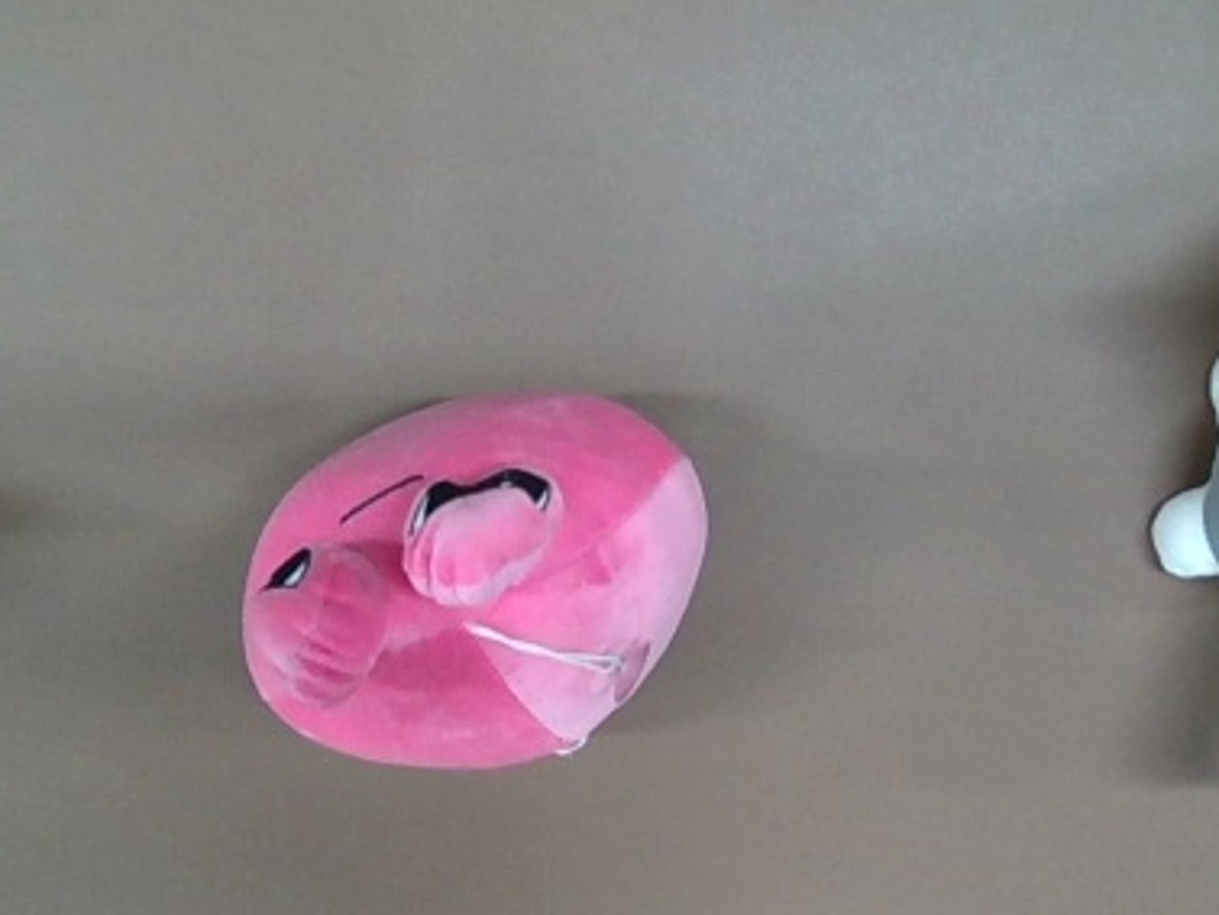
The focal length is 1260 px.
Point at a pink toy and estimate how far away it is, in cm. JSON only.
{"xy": [473, 580], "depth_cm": 38.0}
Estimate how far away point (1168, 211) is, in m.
0.538
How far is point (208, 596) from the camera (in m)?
0.580
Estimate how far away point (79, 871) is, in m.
0.614
